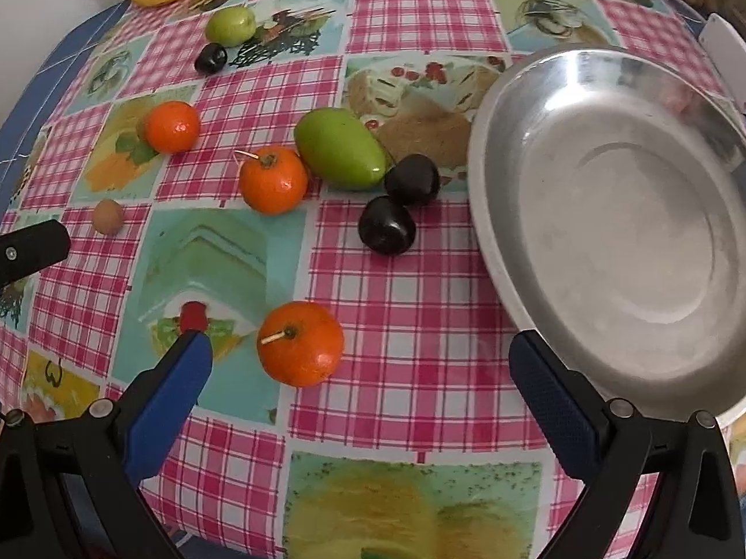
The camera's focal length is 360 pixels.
### For the steel plate and the orange at (300, 339), which is farther from the camera?
[A] the orange [B] the steel plate
B

### Work out how far the green fruit at (338, 148) is from the camera's viewpoint.
[A] 116 mm [B] 172 mm
B

### will need to grip the green fruit at (338, 148), how wide is it
[A] 164 mm [B] 76 mm [C] 35 mm
C

### Between the green fruit at (338, 148) and the steel plate at (628, 221), how far is it?
[A] 476 mm [B] 282 mm [C] 167 mm [D] 805 mm
C

